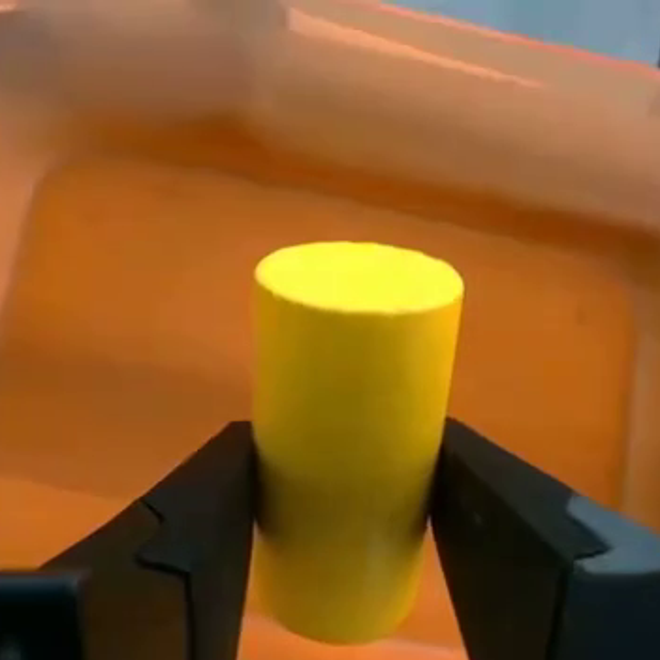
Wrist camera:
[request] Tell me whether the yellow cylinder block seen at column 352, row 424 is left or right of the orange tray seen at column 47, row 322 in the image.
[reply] right
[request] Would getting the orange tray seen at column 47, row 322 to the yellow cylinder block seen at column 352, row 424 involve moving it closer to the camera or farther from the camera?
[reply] closer
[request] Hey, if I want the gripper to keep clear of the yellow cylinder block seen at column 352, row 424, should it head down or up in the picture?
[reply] down
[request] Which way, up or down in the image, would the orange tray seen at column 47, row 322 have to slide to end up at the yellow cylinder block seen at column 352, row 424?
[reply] down
